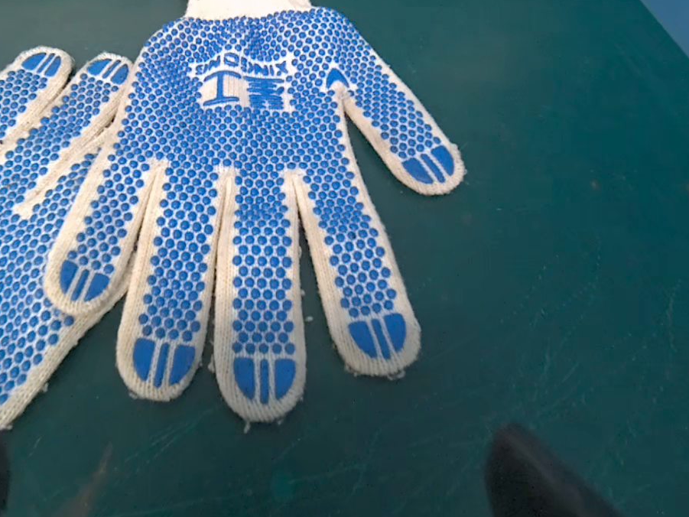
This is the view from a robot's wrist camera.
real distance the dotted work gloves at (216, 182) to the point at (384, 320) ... 8 centimetres
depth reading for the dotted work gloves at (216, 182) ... 19 centimetres
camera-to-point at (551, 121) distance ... 25 centimetres
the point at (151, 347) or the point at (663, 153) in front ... The point at (151, 347)
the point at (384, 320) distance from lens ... 19 centimetres
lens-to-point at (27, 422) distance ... 15 centimetres
